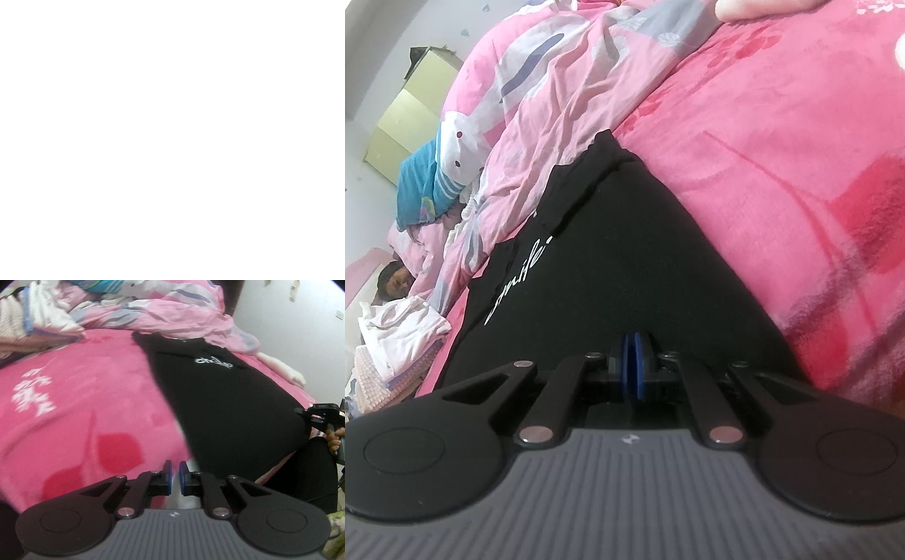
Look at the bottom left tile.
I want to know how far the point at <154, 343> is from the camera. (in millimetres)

about 433 millimetres

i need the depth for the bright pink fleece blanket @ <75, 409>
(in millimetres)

about 171 millimetres

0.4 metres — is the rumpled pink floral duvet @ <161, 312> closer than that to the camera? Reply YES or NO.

NO

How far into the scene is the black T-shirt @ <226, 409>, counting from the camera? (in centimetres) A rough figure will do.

about 26 centimetres

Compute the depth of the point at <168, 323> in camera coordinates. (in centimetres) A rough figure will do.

about 60 centimetres

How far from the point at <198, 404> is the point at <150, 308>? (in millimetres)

about 662 millimetres

